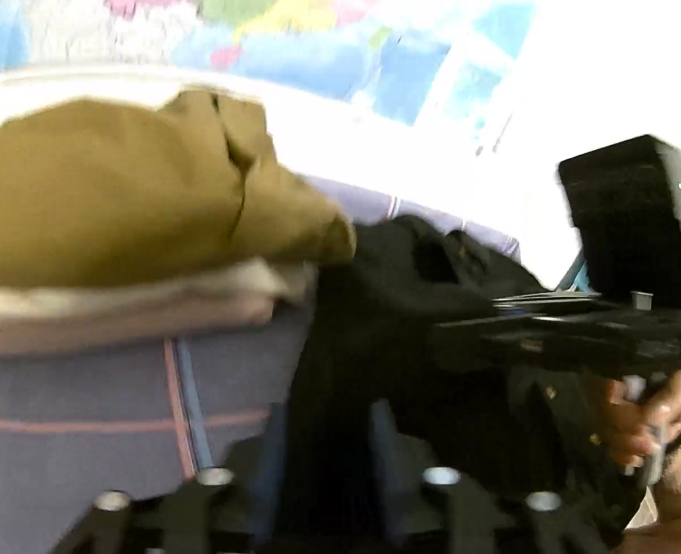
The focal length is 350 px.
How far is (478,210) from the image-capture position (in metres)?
0.65

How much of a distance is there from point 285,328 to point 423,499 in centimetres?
18.7

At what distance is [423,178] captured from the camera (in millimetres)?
567

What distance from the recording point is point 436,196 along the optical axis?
596 millimetres

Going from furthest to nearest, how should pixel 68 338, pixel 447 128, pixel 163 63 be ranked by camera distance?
pixel 447 128
pixel 163 63
pixel 68 338

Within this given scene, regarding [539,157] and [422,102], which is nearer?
[422,102]

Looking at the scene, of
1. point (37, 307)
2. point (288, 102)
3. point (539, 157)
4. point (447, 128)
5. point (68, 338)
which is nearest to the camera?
point (37, 307)

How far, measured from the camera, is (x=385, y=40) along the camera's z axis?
39.2 centimetres

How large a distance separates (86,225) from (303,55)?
0.36 metres

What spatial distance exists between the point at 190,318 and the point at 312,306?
9.9 centimetres

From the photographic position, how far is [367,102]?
0.45 meters

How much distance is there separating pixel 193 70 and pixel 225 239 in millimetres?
294

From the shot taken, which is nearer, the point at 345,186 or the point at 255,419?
the point at 255,419

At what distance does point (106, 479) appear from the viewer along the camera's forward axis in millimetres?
112

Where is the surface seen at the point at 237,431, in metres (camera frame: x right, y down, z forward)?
(-0.055, 0.081, 0.165)

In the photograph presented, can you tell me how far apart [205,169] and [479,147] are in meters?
0.53

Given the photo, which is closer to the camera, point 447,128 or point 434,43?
point 434,43

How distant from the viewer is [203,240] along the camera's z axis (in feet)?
0.55

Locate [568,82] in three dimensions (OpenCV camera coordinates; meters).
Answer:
(0.463, -0.417, 0.513)

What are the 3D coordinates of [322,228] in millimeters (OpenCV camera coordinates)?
(-12, -32, 227)

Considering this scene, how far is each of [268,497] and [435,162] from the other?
0.58m

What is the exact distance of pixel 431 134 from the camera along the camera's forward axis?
1.692 ft

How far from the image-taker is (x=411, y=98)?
18.32 inches
